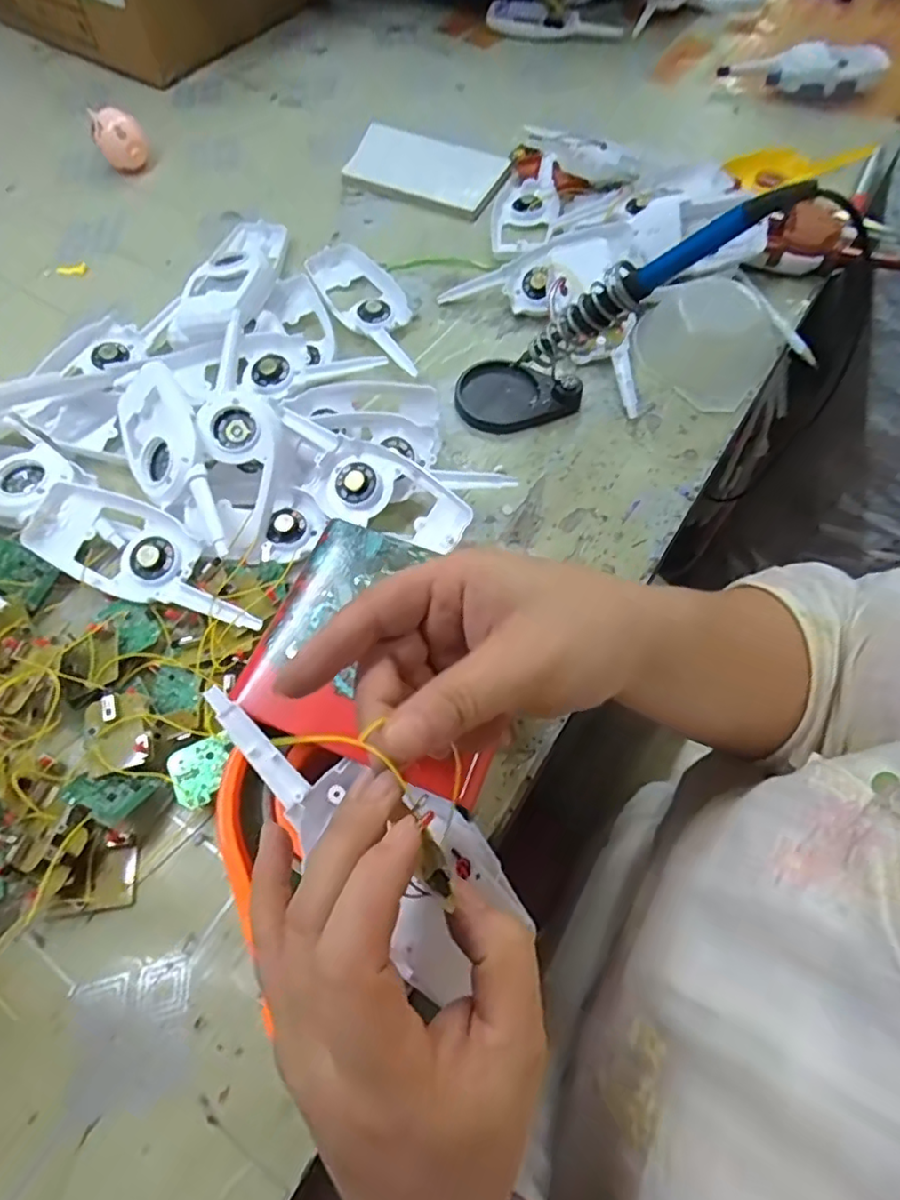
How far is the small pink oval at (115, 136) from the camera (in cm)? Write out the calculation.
Edges: (99, 109), (142, 171)
Physical size ≈ 7.6 cm
Size in pixels = sqrt((142 - 99)^2 + (171 - 109)^2) = 75 px
Focal length ≈ 600 px
Depth = focal length * physical size / size in pixels = 600 * 7.6 / 75 = 60.8 cm
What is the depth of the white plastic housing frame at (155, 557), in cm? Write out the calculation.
Edges: (32, 515), (262, 623)
Physical size ≈ 15.8 cm
Size in pixels = sqrt((262 - 32)^2 + (623 - 515)^2) = 254 px
Depth = focal length * physical size / size in pixels = 600 * 15.8 / 254 = 37.3 cm
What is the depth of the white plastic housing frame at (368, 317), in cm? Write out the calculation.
Edges: (306, 261), (418, 373)
Physical size ≈ 13.4 cm
Size in pixels = sqrt((418 - 306)^2 + (373 - 261)^2) = 158 px
Depth = focal length * physical size / size in pixels = 600 * 13.4 / 158 = 50.9 cm
